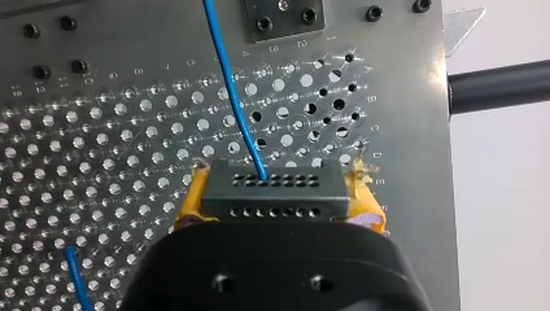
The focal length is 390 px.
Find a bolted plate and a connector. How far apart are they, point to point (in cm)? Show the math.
Bolted plate: pixel (283, 25), depth ≈ 26.2 cm
Connector: pixel (271, 195), depth ≈ 11.1 cm
Gap in the image plane ≈ 10.1 cm
Depth gap = 26.2 − 11.1 = 15.1 cm
Total distance = √(gap in the image plane² + depth gap²) = √(10.1² + 15.1²) = 18.2 cm
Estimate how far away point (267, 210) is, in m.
0.11
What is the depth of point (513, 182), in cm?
30.3
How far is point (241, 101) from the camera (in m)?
0.28
